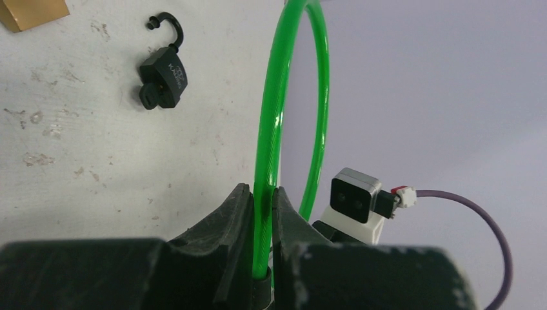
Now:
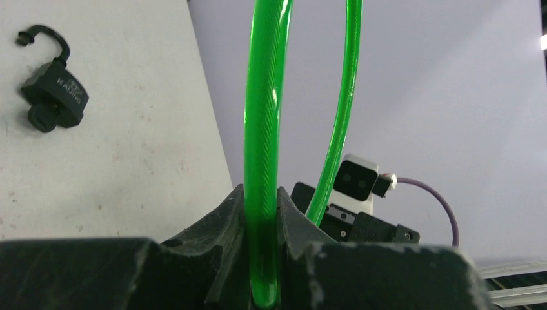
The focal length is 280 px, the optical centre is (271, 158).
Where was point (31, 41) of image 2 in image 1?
[157, 26]
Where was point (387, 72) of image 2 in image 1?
[472, 120]
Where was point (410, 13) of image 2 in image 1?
[517, 63]
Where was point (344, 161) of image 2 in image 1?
moved
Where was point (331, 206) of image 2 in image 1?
hidden
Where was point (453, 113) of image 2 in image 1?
[540, 182]
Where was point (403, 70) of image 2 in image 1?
[491, 122]
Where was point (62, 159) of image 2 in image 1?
[152, 134]
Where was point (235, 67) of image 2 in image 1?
[312, 79]
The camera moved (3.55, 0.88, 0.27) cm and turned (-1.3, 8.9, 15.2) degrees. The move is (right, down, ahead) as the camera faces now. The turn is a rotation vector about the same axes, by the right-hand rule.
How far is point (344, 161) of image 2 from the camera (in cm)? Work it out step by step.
Same point in image 1: it moved, so can't triangulate
Depth ≈ 30.8 cm
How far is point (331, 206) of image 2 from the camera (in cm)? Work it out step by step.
Same point in image 1: hidden, so can't triangulate
Depth ≈ 30.3 cm
